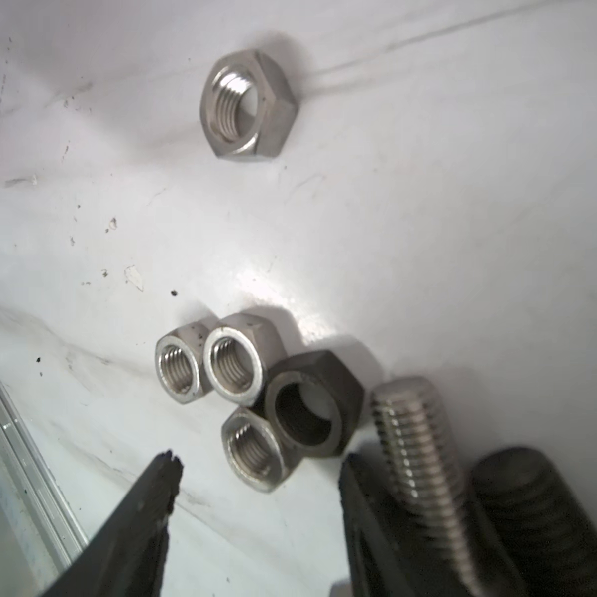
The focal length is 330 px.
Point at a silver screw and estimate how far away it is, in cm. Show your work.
Location: (428, 477)
Edge pixels: (407, 509), (466, 483)
Span in the image = √((466 - 407)² + (509 - 483)²) = 64 px
Real span ≈ 1.4 cm
Depth = focal length × real span / span in the image = 330 × 1.4 / 64 = 7.2 cm
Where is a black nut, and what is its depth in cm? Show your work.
Location: (332, 405)
Edge pixels: (299, 449), (326, 351)
Span in the image = √((326 - 299)² + (449 - 351)²) = 102 px
Real span ≈ 2.7 cm
Depth = focal length × real span / span in the image = 330 × 2.7 / 102 = 8.7 cm
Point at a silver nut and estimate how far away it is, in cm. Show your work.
Location: (248, 144)
Edge pixels: (200, 104), (296, 104)
Span in the image = 296 - 200 = 96 px
Real span ≈ 2.6 cm
Depth = focal length × real span / span in the image = 330 × 2.6 / 96 = 8.9 cm
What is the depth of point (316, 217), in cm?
9.1
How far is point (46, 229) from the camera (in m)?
0.181
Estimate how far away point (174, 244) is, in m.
0.124
